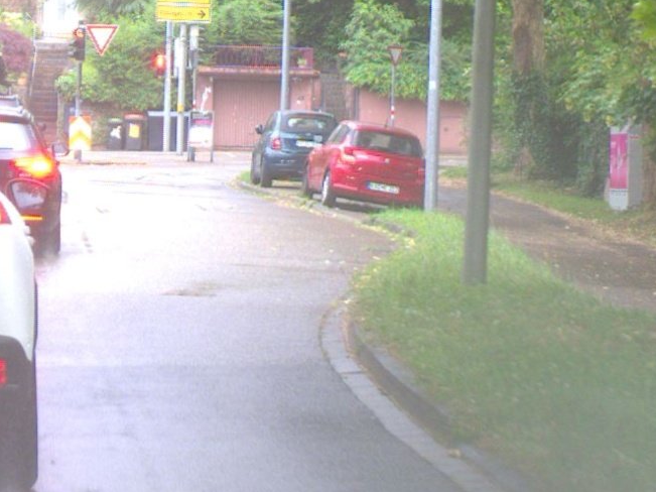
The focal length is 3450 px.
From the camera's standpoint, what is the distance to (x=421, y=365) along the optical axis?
61.2ft

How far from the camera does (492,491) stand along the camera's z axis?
44.8ft

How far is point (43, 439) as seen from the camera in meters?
12.4

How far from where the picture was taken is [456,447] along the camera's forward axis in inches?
615

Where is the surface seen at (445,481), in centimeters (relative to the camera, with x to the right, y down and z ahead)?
(47, 94, 1394)

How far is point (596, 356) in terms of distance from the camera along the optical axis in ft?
59.0

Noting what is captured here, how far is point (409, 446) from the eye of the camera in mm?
15777

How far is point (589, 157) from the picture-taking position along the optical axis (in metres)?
72.1

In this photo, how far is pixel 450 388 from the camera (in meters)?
17.2

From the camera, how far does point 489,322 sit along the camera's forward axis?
809 inches
